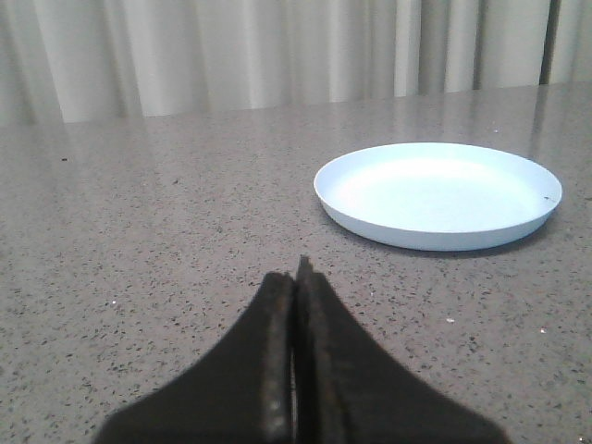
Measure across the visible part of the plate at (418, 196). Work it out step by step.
Real size: about 17.4 cm
Opposite edges: (318, 196), (561, 196)
Apparent size = 561 - 318 = 243 px
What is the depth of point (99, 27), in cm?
71.4
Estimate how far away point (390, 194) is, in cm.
38.7
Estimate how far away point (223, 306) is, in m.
0.260
